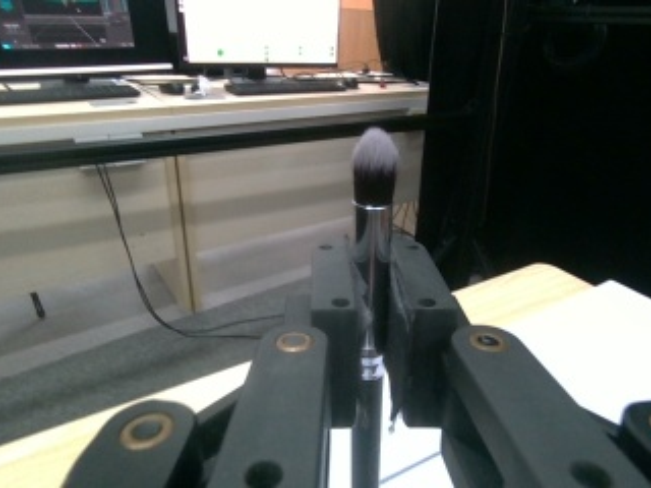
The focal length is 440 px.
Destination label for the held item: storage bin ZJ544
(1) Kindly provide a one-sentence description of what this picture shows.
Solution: A dark robotic gripper holds an upright makeup brush above a table, with a desk bearing two monitors and keyboards in the background.
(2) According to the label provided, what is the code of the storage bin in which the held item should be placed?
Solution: The held item should be placed in storage bin ZJ544.
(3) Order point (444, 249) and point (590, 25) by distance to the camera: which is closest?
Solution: point (590, 25)
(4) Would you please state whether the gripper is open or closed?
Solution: Closed around an object.
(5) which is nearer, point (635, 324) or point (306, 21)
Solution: point (635, 324)
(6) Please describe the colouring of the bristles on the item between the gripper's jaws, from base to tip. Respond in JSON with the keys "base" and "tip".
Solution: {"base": "dark", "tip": "light grey"}
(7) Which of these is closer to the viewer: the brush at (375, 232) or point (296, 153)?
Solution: the brush at (375, 232)
